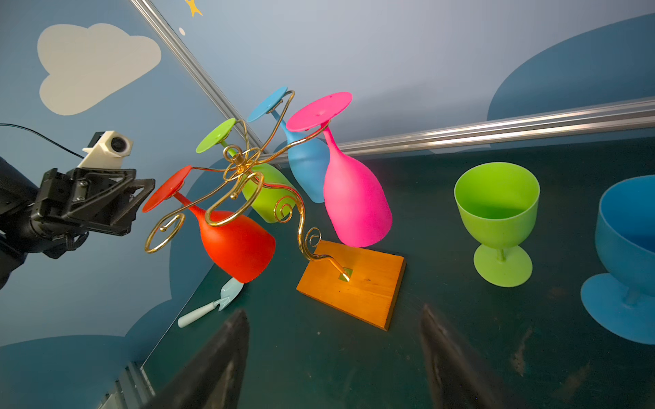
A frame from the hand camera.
please estimate depth for the spot at <387, 298>
Answer:
41.1 cm
Determine whether the spot at <280, 80> is positioned farther from the camera than the spot at <304, 355>. Write 1 for yes and 0 for no.
Answer:
1
For this photo, is the spot at <602, 135> or the spot at <300, 61> closer to the camera?
Answer:
the spot at <602, 135>
Guess how far the spot at <406, 118> is from the lens.
Answer:
54.9 cm
How far off is the spot at <112, 91> from whoever took this picture?
Answer:
62.2 cm
